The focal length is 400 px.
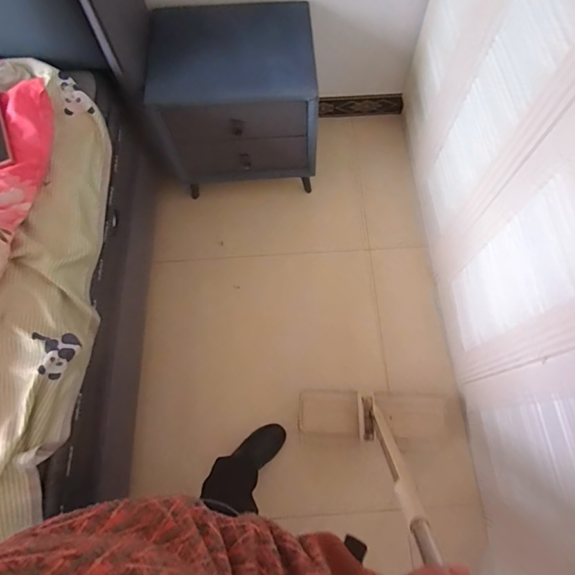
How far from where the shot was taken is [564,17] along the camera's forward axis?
0.60 metres

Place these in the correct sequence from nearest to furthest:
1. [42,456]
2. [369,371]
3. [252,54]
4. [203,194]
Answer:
[42,456] < [252,54] < [369,371] < [203,194]

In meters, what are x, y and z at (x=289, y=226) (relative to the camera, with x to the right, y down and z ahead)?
(0.008, -0.220, 1.439)

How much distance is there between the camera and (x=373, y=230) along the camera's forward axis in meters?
1.42

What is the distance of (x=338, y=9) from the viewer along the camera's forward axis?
3.982 ft

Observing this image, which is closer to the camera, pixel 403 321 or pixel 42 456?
pixel 42 456

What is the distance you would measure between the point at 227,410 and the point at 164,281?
0.48 m

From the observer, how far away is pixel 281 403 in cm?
133.5

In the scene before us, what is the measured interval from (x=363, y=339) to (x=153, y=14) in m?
1.18

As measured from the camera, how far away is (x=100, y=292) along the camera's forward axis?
1.03 meters

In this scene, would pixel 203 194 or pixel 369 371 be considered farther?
pixel 203 194

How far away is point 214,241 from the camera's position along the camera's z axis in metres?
1.44

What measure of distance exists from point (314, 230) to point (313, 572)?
1.17 m

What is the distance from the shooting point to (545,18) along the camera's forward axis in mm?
649

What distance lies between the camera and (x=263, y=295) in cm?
141.0

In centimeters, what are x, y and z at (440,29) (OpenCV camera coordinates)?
(44.2, -74.6, 111.2)

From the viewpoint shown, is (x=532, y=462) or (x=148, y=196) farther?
(x=148, y=196)

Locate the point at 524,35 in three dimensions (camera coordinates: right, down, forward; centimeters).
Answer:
(43.8, -46.7, 70.5)

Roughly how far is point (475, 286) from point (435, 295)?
0.30m

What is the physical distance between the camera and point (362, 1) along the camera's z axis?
118.8cm

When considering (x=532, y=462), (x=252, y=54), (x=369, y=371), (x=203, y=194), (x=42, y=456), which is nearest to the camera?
(x=42, y=456)

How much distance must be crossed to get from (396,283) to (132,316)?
2.731ft

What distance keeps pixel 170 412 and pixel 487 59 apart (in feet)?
4.28
